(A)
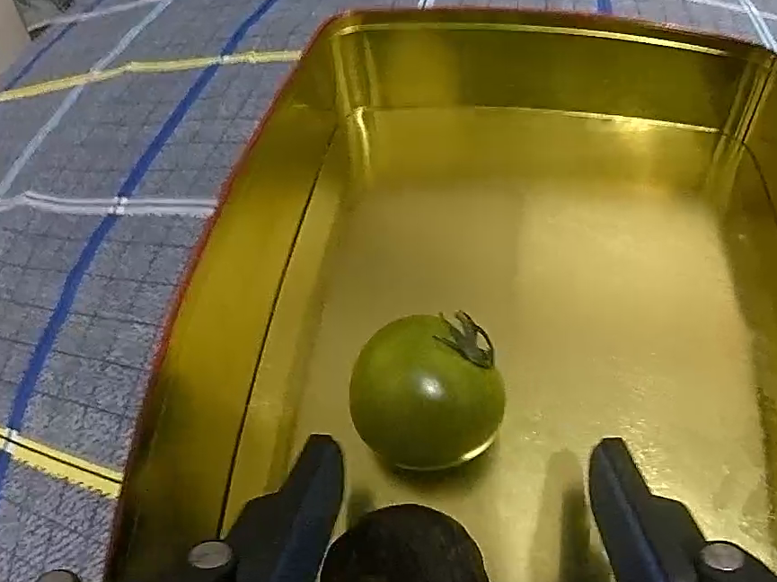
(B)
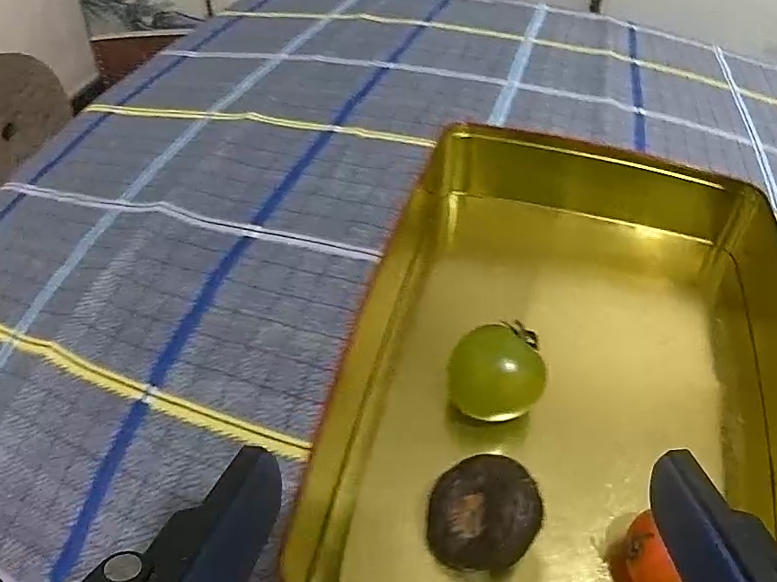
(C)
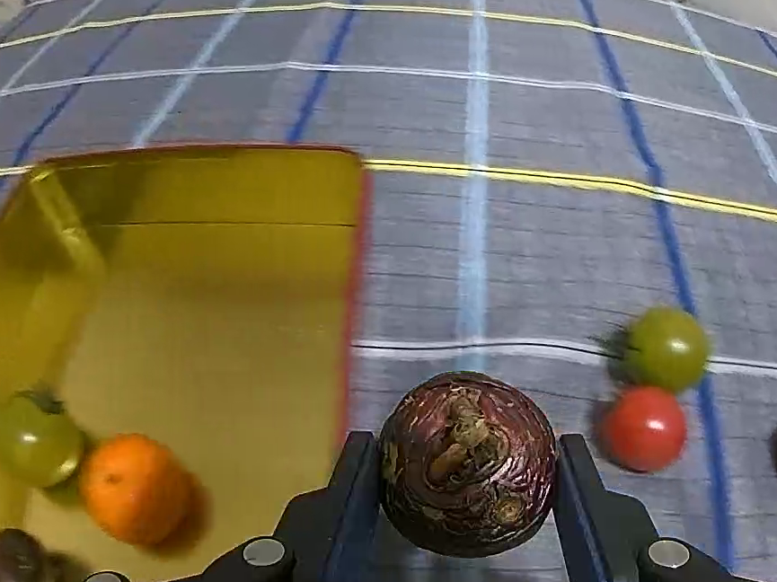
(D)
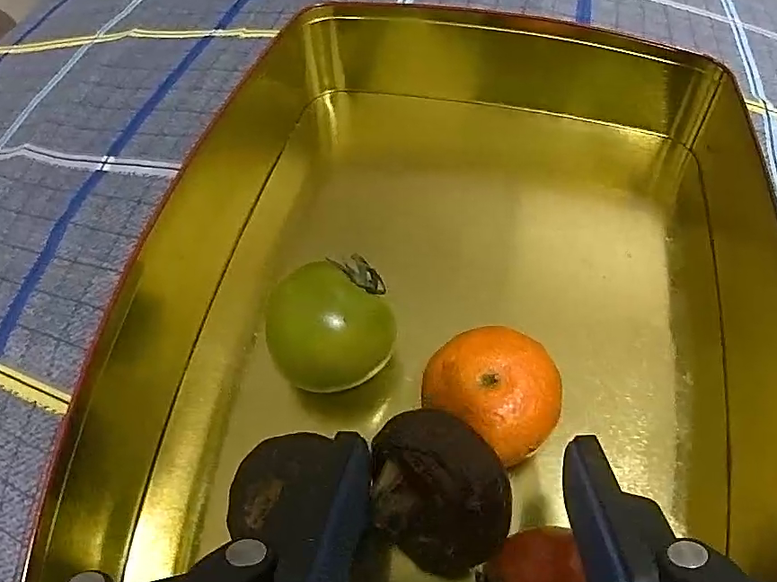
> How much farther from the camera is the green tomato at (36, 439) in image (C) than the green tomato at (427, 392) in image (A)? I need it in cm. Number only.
3.4
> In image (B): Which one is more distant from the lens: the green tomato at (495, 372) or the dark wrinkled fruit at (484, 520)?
green tomato
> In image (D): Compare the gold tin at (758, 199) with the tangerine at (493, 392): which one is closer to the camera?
tangerine
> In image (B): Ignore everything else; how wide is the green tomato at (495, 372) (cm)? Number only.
3.7
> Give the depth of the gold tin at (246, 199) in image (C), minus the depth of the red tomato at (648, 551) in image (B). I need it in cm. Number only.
7.7
